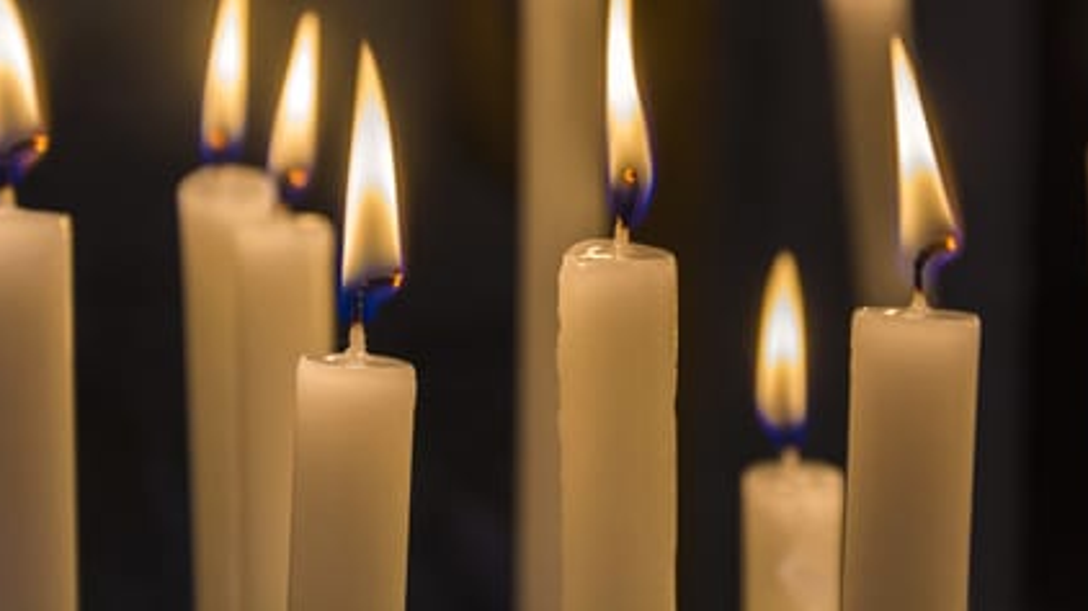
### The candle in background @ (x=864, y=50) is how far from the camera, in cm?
Around 53.6 cm.

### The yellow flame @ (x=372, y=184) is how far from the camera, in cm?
Around 41.7 cm.

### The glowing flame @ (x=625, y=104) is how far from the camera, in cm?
Around 42.5 cm.

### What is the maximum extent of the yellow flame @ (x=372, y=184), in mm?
My estimate is 30 mm.

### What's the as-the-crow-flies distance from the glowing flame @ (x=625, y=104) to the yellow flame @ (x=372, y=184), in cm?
3.5 cm

